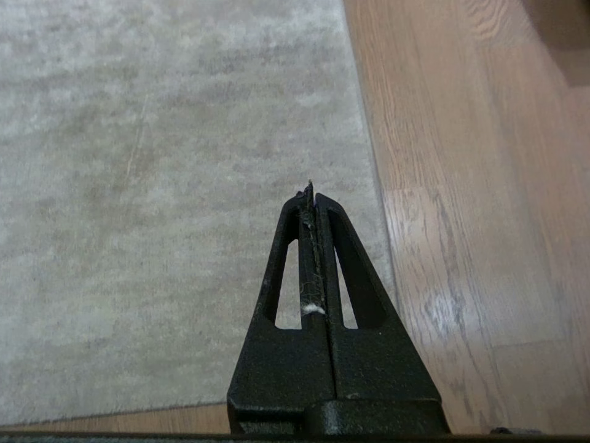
Q1. Please report the distance between the lens and pixel column 33, row 362. I need it in centimetres. Format: JSON
A1. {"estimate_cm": 64.5}

Q2. Please report the distance between the lens and pixel column 560, row 60. I need it in centimetres. Format: JSON
A2. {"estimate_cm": 86.8}

Q3. Please report the distance between the lens and pixel column 549, row 163. I need it in centimetres. Format: JSON
A3. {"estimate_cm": 78.7}

Q4. Please report the distance between the lens and the rug @ column 98, row 184. I need it in centimetres. Format: JSON
A4. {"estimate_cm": 74.4}

Q5. Please report the distance between the lens and pixel column 53, row 381. I need it in centimetres. Format: JSON
A5. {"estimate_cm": 63.5}

